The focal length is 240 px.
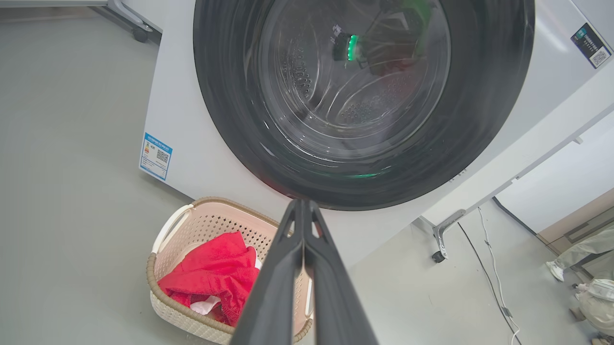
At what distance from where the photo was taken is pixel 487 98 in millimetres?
315

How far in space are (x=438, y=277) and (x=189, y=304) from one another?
992 mm

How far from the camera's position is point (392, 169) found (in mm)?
395

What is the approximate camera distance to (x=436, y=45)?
33.1 cm

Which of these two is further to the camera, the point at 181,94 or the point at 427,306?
the point at 427,306

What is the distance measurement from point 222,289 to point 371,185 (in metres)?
0.285

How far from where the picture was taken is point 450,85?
1.115 ft

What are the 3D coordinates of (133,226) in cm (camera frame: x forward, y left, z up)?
(45.1, 33.8, -11.4)

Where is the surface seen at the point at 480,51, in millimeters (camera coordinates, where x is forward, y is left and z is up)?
(301, -228, 152)

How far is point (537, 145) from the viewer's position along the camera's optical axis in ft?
2.856

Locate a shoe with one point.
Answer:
[556,270]

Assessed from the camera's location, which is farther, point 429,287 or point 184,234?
point 429,287

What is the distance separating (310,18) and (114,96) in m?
0.631

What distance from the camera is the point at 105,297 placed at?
356 millimetres

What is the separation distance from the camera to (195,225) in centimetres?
44.3

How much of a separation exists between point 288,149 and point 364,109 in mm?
152

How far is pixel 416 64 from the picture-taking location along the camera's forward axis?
1.165ft

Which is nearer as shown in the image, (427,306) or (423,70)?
(423,70)

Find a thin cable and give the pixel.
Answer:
(498, 279)
